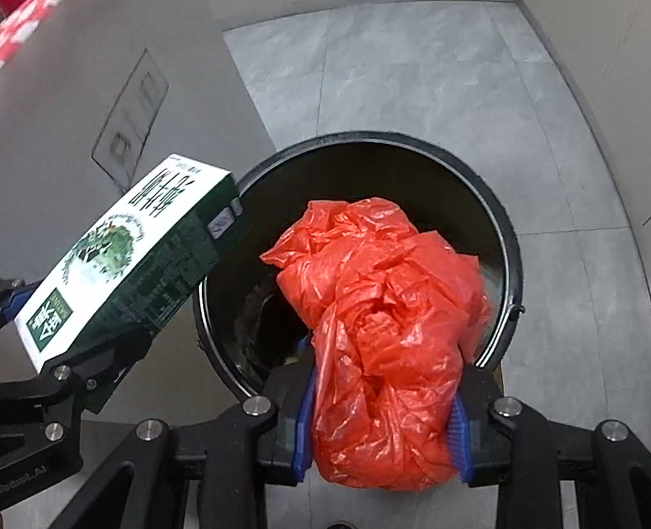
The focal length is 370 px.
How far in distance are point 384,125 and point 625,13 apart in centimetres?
85.7

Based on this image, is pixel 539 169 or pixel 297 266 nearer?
pixel 297 266

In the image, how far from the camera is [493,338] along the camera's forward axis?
8.11 inches

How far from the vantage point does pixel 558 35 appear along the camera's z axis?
3.193ft

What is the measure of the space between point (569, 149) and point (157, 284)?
1239 mm

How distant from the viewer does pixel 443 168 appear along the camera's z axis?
10.38 inches

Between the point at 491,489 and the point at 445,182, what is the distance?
79.3 cm

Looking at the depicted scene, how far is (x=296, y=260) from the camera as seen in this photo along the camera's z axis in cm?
11.7

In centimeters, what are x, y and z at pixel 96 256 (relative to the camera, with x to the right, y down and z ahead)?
(-10.4, -0.2, 14.2)

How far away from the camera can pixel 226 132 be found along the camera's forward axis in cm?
64.1

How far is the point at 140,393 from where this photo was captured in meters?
0.381

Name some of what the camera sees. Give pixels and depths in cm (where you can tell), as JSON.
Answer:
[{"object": "red checked cloth", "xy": [7, 29]}, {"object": "crumpled red plastic bag", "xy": [387, 332], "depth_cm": 9.0}, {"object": "carton", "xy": [132, 255], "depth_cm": 13.8}]

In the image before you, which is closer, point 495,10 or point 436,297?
point 436,297

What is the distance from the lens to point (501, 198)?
949 mm

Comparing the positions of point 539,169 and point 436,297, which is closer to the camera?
point 436,297

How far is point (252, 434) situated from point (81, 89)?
391 mm

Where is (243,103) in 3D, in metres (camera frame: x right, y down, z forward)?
(-0.184, -0.338, 0.716)

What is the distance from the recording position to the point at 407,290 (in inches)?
3.71
